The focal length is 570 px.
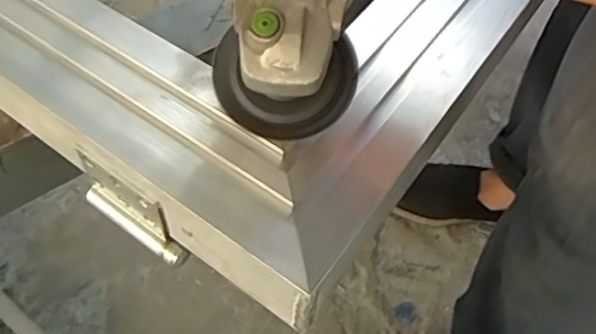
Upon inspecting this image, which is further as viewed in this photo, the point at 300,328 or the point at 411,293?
the point at 411,293

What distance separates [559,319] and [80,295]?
641mm

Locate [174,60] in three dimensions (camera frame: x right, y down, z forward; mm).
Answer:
(-93, -81, 418)

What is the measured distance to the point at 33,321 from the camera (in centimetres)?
80.0

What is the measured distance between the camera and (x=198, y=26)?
537 mm

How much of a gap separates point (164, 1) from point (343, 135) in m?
0.940

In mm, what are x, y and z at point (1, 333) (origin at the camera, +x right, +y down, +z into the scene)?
(-428, 240, 796)

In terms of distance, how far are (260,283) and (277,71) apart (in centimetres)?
13.3

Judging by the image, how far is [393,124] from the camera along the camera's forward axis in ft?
1.269

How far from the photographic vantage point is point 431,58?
0.426m

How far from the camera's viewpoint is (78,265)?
2.802ft

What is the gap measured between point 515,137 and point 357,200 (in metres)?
0.513

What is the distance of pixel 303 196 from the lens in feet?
1.160

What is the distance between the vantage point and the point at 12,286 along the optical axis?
32.56 inches

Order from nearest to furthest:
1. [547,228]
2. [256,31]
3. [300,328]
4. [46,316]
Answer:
1. [256,31]
2. [300,328]
3. [547,228]
4. [46,316]

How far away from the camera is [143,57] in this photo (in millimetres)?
426

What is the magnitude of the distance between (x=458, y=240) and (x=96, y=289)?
557 millimetres

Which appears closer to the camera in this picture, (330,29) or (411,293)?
(330,29)

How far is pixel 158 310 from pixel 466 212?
1.563ft

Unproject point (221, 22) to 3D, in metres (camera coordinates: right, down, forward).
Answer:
(-0.074, -0.141, 0.541)

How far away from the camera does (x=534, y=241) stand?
1.460 feet

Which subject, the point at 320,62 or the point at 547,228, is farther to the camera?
the point at 547,228

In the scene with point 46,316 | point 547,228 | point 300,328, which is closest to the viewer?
point 300,328
